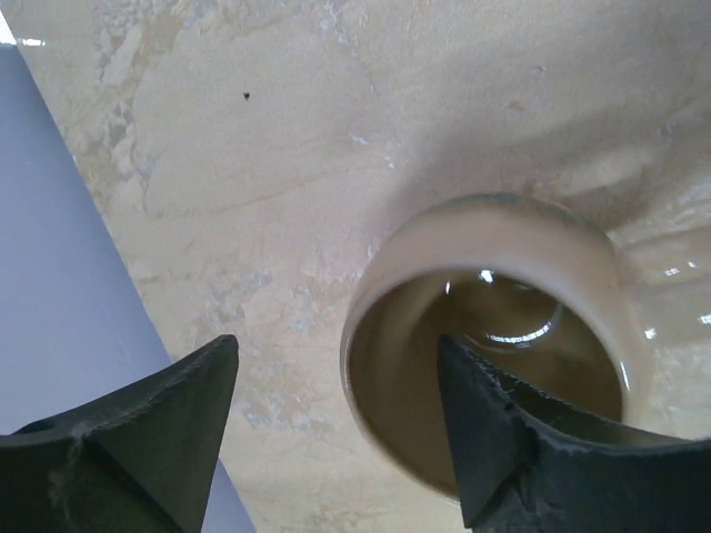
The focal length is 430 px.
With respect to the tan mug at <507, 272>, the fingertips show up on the left side of the frame.
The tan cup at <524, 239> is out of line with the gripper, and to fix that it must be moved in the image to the left.
